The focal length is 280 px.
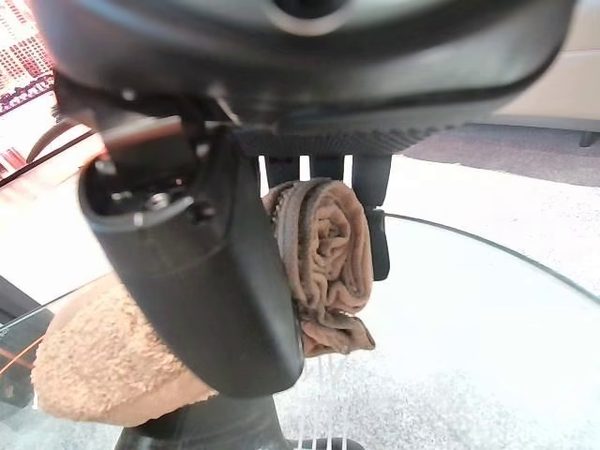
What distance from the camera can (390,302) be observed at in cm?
55.9

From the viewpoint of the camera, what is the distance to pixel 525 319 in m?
0.446

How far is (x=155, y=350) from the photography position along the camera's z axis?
3.97 inches

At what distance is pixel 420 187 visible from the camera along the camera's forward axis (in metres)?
0.772

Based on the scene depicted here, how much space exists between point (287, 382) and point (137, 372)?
5.5 cm

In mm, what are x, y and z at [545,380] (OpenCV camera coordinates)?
(340, 201, 386)

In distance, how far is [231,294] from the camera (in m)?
0.070

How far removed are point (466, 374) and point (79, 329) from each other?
0.501 metres

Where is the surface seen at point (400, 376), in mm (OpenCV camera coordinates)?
(168, 234, 465)

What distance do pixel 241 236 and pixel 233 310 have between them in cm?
2.0

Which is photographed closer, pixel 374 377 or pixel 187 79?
pixel 187 79

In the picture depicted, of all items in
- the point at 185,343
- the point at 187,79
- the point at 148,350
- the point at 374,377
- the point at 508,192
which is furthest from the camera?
the point at 508,192

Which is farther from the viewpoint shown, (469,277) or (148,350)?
(469,277)

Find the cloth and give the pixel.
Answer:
(323,254)

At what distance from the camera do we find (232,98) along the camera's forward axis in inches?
2.13

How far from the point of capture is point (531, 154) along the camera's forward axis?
0.704 m

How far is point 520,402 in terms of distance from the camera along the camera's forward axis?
0.383 meters

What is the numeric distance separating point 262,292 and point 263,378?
0.033m
